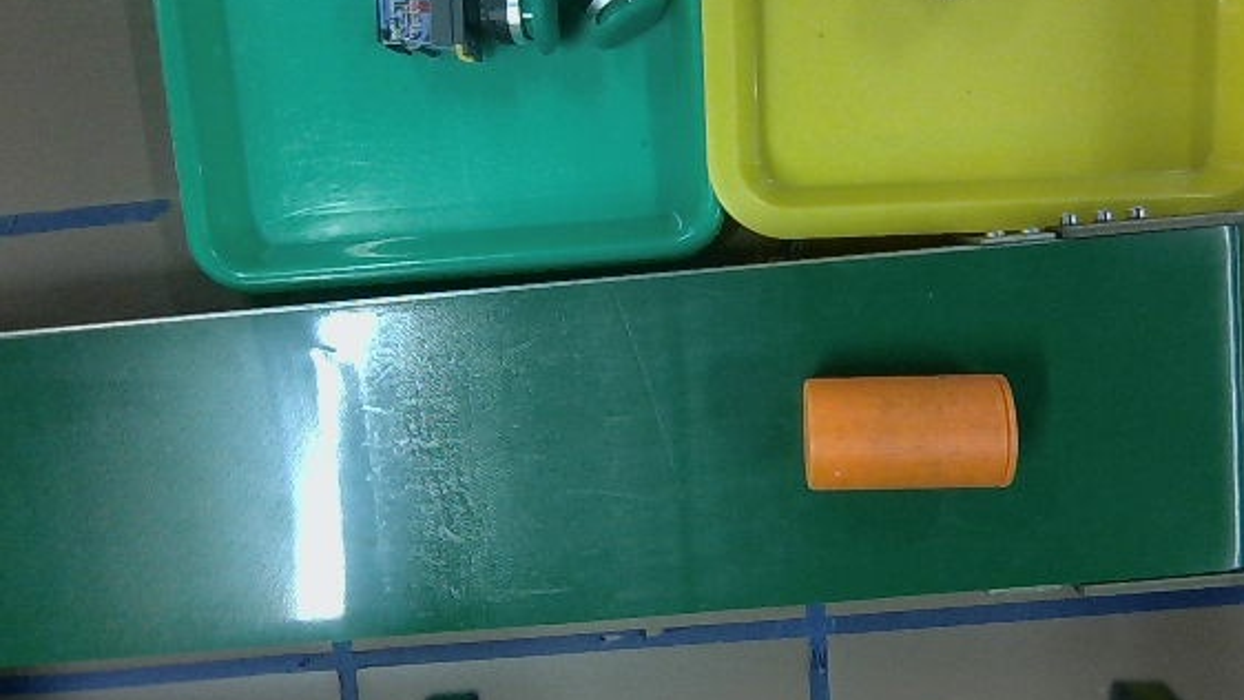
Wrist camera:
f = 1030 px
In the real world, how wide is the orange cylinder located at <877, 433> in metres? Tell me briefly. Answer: I'd estimate 0.045 meters.
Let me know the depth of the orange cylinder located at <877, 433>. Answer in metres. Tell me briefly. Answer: Roughly 0.410 meters.
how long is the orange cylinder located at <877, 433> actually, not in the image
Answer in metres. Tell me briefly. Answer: 0.084 meters, roughly.
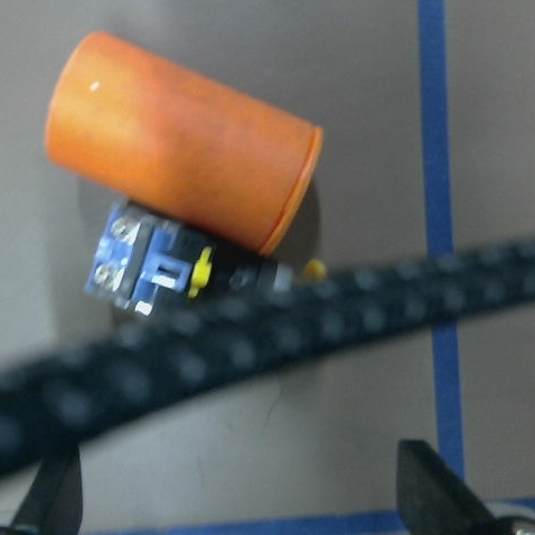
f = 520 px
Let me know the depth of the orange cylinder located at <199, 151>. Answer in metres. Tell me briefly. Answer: Roughly 0.154 meters.
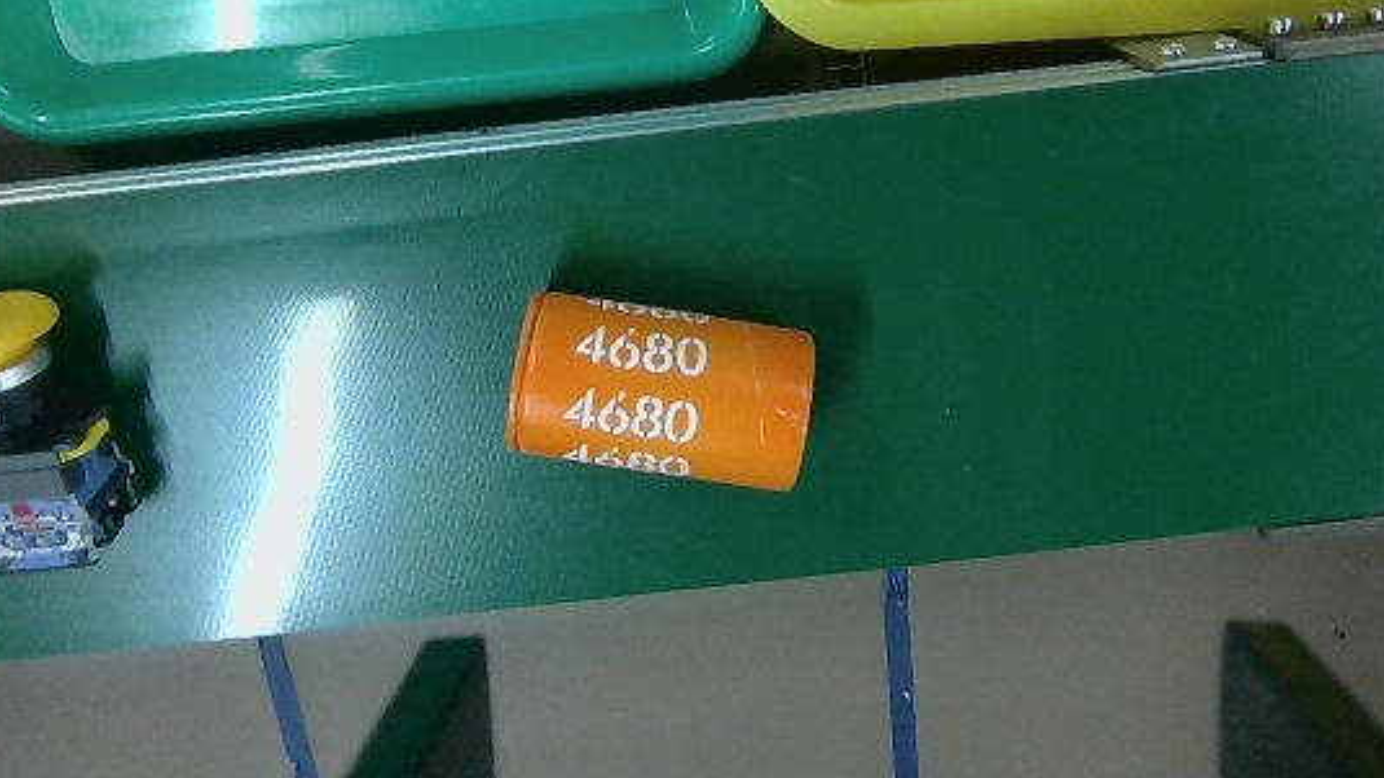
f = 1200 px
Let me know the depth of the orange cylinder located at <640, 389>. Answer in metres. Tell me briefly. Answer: Roughly 0.329 meters.
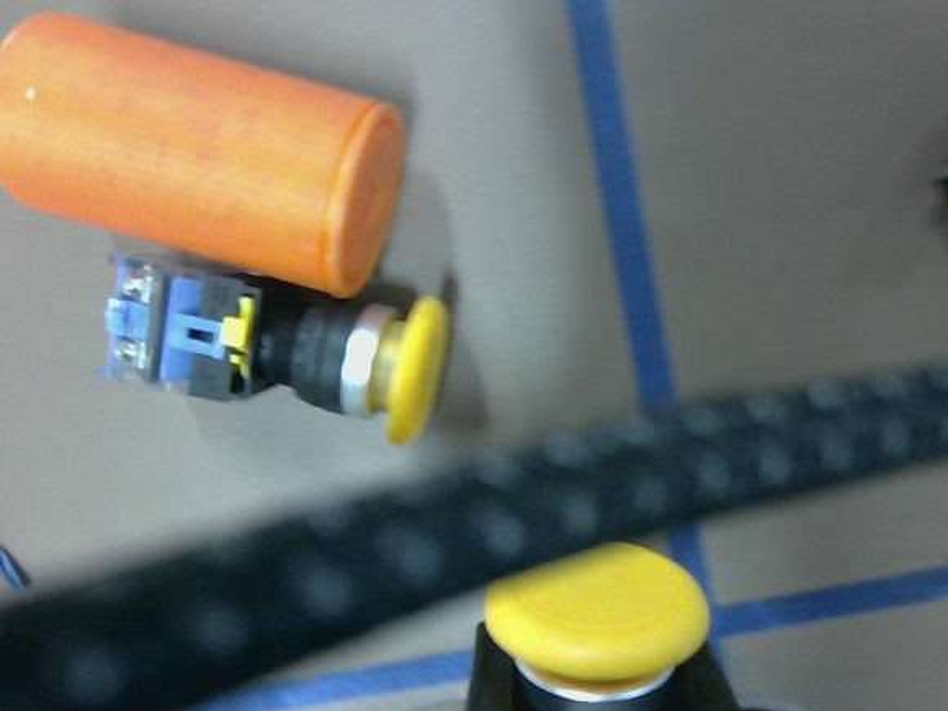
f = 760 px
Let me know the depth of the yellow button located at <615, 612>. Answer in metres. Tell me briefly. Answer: Roughly 0.131 meters.
